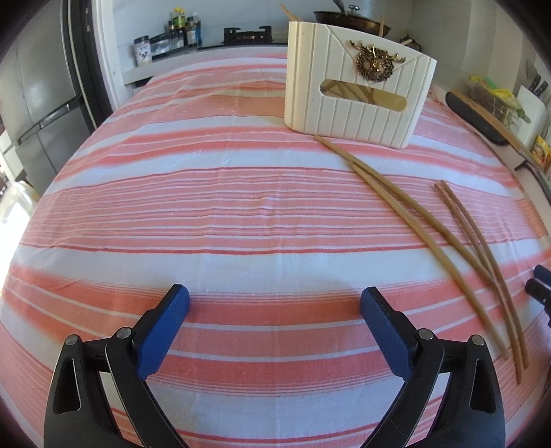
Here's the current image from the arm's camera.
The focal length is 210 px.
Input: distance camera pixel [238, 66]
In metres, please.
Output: 0.442
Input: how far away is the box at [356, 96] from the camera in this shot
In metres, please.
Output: 0.178
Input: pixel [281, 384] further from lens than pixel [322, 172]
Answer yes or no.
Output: no
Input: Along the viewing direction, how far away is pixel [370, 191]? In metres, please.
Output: 0.167
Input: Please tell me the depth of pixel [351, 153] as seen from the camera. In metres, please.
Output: 0.198
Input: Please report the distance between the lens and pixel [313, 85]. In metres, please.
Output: 0.176
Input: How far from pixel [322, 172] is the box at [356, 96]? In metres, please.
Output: 0.094
